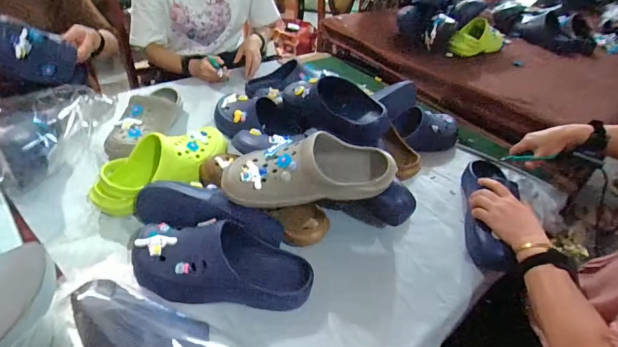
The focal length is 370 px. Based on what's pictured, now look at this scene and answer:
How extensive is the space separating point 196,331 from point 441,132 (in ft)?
2.356

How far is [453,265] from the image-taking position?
65.7 centimetres

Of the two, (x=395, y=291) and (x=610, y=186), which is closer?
(x=395, y=291)

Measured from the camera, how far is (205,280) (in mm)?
537

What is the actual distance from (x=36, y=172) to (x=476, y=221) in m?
0.794

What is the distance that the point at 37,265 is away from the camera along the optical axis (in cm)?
46.5

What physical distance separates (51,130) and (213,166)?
33.3 centimetres

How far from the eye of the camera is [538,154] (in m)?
0.766

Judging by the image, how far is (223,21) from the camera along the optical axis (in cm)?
116.7

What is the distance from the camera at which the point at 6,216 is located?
1.906 feet

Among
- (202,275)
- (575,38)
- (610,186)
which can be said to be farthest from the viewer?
(610,186)

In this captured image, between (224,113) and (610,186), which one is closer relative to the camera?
(224,113)

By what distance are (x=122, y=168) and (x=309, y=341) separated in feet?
1.496

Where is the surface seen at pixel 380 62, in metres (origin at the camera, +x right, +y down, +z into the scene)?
(0.230, -0.356, 1.189)

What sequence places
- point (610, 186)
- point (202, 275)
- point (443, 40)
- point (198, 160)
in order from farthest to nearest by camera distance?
point (610, 186) > point (443, 40) > point (198, 160) > point (202, 275)

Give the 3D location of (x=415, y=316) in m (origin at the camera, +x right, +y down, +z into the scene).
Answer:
(0.170, 0.228, 0.589)

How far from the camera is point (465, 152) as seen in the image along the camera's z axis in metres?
0.900

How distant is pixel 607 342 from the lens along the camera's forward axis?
431mm

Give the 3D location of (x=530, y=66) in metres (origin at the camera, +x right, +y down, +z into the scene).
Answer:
(0.651, -0.313, 1.084)

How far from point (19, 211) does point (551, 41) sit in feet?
5.239

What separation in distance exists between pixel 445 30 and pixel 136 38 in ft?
3.001

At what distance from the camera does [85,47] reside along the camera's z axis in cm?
90.7

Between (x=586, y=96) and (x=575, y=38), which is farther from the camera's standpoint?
(x=575, y=38)
